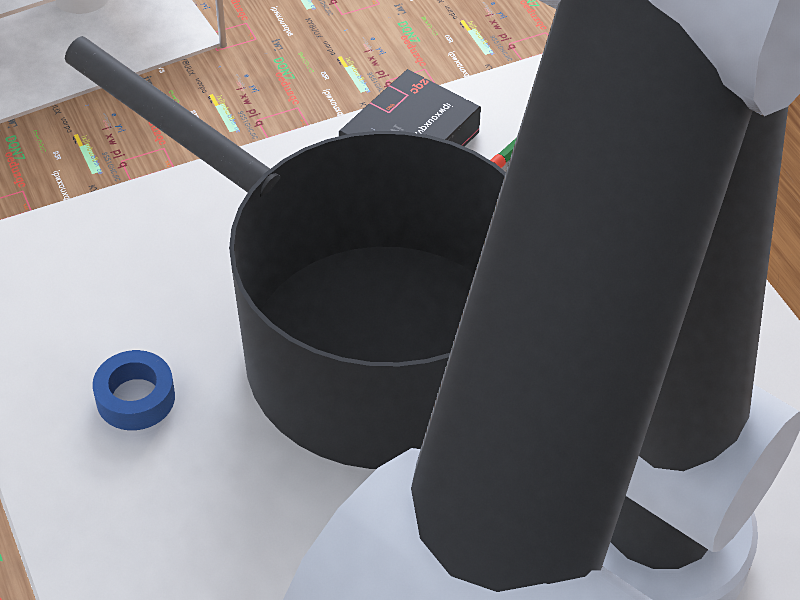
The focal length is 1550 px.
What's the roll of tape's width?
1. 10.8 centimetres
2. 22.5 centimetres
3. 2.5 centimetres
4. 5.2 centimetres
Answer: 4.
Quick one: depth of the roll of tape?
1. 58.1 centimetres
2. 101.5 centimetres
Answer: 2.
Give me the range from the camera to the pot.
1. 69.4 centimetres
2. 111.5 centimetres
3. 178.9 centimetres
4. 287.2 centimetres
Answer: 2.
